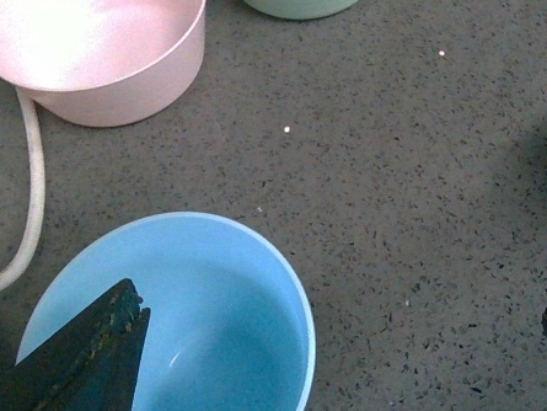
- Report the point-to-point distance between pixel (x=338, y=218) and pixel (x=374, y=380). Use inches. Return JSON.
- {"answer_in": 2.9}
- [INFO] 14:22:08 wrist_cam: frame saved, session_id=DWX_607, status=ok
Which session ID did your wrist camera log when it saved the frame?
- The logged session ID was DWX_607.
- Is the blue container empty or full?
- It looks empty
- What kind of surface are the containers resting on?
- Grey speckled surface
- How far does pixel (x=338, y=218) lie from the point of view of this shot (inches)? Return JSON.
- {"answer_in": 9.2}
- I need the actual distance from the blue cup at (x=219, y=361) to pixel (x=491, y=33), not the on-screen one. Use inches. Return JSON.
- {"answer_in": 9.4}
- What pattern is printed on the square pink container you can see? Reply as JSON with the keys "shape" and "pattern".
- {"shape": "round, not square", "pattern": "none visible, plain pink"}
